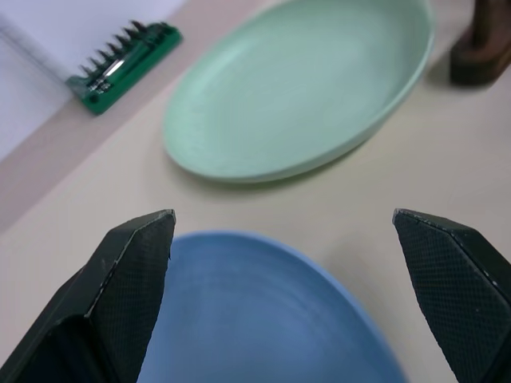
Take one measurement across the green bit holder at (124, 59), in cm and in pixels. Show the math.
Real size ~ 15.4 cm
Edges: (80, 99), (165, 23)
Size in the image = sqrt((165 - 80)**2 + (99 - 23)**2) = 114 px
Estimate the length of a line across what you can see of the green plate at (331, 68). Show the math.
Real size ~ 20.1 cm
Edges: (167, 151), (431, 19)
Size in the image = sqrt((431 - 167)**2 + (151 - 19)**2) = 295 px
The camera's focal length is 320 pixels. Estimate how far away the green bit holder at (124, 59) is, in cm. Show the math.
Depth = focal length * real size / size in the image = 320 * 15.4 / 114 = 43.2 cm
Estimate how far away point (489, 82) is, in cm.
17.2
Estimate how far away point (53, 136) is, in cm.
45.2
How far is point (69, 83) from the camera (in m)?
0.46
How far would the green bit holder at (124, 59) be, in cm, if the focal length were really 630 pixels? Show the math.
Depth = focal length * real size / size in the image = 630 * 15.4 / 114 = 85.1 cm
